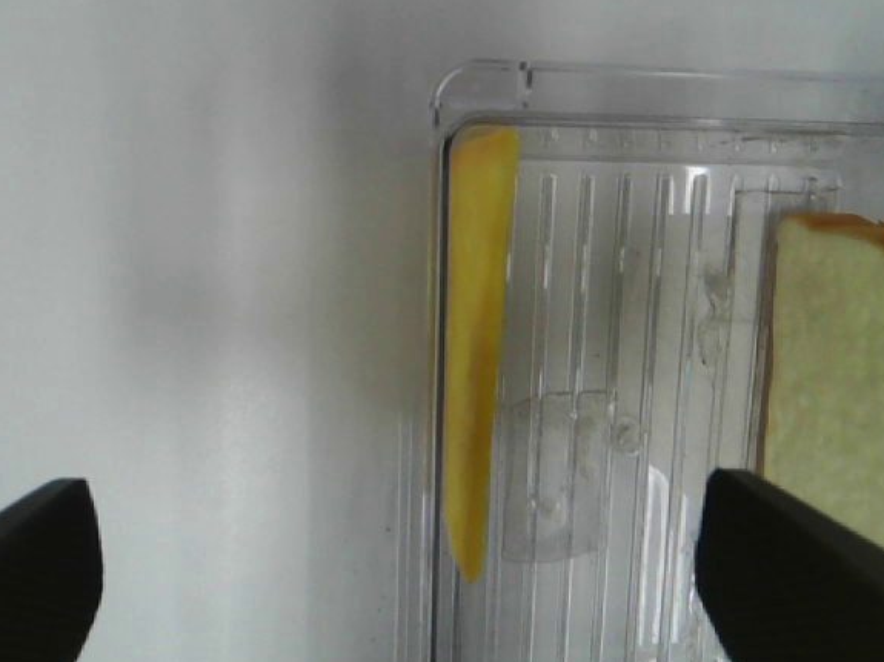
Q1. State whether the bread slice @ (827,453) lies to the right or left of the cheese slice @ (486,155) as seen in the image.
A1. right

Q2. Is the cheese slice @ (486,155) located up or down from the bread slice @ (827,453), as seen in the picture?
A2. up

Q3. i'm wondering: would 50 mm forward leave the fingertips short of the bread slice @ (827,453)? Write 1 for yes and 0 for no.
A3. 1

